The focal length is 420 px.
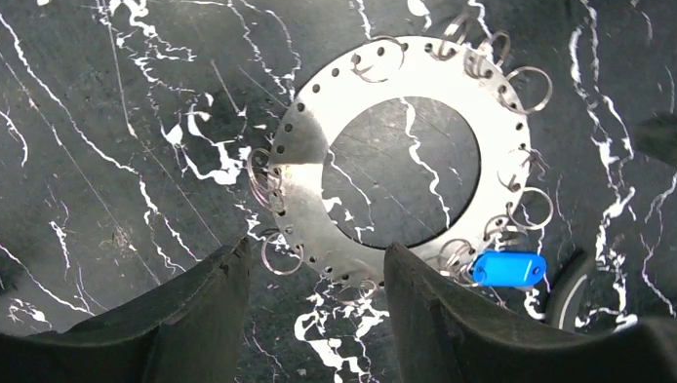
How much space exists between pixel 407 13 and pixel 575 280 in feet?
0.618

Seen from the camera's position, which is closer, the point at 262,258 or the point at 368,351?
the point at 262,258

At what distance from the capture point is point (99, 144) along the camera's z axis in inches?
7.60

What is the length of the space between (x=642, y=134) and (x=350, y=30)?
0.120 metres

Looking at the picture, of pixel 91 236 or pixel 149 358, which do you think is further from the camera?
pixel 91 236

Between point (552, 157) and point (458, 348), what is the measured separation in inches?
7.80

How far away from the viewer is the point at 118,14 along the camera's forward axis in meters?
0.174

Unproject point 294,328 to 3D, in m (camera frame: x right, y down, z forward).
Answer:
(-0.027, 0.083, 0.252)

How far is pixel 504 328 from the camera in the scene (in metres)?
0.074

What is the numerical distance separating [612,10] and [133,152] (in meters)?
0.240

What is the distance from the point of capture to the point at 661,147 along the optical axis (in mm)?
138

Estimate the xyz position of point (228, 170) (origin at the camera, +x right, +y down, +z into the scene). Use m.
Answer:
(-0.055, -0.011, 0.208)

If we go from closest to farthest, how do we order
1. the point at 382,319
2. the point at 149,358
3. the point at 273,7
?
the point at 149,358, the point at 273,7, the point at 382,319

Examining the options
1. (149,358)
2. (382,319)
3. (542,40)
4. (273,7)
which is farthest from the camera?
(382,319)

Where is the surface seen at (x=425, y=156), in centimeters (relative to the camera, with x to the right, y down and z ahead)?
(4.5, -1.8, 22.2)

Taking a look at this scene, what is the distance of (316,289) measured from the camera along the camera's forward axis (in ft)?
0.801

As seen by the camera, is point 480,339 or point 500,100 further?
point 500,100

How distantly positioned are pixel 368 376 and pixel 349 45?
0.682ft

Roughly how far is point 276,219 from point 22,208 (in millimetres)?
124

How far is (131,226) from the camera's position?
0.692 ft

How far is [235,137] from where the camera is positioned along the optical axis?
20.2 centimetres

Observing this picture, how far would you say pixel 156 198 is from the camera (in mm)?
207

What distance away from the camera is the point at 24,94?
0.589ft
